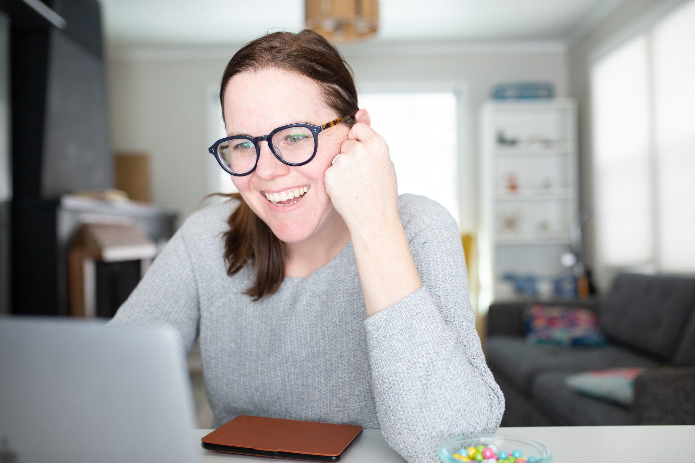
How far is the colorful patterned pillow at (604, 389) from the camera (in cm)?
209.6
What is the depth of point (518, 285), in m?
4.594
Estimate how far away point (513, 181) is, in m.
4.789
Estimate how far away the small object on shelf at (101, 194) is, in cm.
352.7
